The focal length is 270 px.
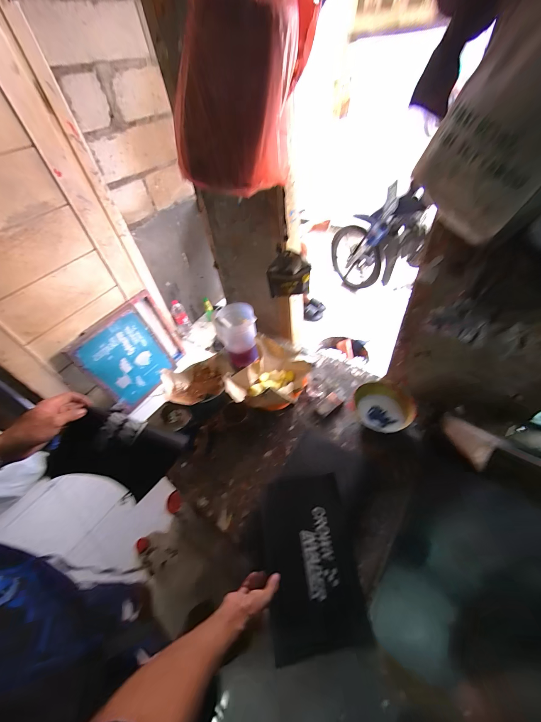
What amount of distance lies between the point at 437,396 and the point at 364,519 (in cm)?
48.2

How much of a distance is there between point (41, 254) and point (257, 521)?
156.6cm

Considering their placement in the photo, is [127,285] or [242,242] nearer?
[242,242]

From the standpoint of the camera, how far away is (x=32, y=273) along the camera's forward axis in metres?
1.31

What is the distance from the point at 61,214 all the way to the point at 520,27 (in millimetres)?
1754

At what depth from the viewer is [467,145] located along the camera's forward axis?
39.9 cm

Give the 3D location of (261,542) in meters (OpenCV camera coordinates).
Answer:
(-0.022, 0.462, 0.679)

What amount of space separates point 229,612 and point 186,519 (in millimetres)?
908

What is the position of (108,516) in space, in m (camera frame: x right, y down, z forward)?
(-0.870, 0.837, 1.429)

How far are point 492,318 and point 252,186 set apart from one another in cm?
64.2

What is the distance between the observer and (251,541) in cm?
68.2

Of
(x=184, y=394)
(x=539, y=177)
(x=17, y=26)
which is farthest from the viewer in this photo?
(x=17, y=26)

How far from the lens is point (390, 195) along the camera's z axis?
5.721 feet

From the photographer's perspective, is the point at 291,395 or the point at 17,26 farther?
the point at 17,26

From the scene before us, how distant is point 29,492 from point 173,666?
1.76 m

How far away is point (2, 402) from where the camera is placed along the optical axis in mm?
1431

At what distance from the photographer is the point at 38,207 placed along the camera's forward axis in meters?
1.27

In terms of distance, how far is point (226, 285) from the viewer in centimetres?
124.4

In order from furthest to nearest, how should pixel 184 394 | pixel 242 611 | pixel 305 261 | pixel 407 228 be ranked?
pixel 407 228 → pixel 184 394 → pixel 305 261 → pixel 242 611

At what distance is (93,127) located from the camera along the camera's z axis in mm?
1457

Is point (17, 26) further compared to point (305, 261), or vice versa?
point (17, 26)

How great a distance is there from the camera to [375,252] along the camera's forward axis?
2202 mm

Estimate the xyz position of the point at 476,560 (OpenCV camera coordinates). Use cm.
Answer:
(85.4, 82.7, 110.5)
